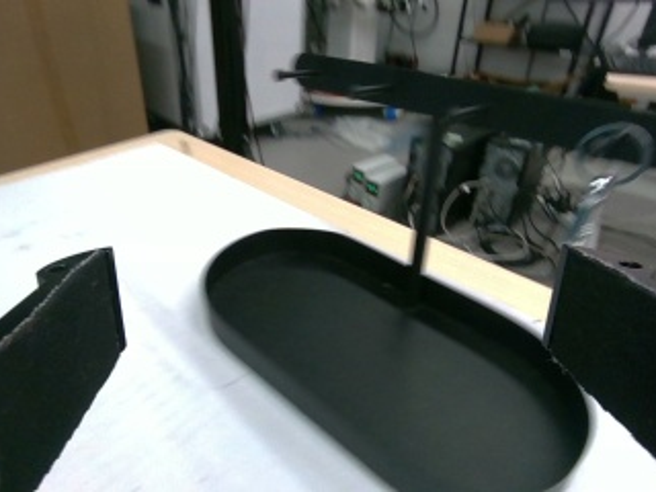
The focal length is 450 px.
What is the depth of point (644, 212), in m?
1.939
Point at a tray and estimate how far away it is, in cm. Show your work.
Location: (433, 386)
Edges: (207, 270), (572, 469)
Apparent span = √((572 - 207)² + (469 - 270)²) = 416 px
Physical span ≈ 29.1 cm
Distance = focal length · physical span / apparent span = 450 · 29.1 / 416 = 31.5 cm
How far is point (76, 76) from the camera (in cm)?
188.2
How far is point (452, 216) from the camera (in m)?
1.732
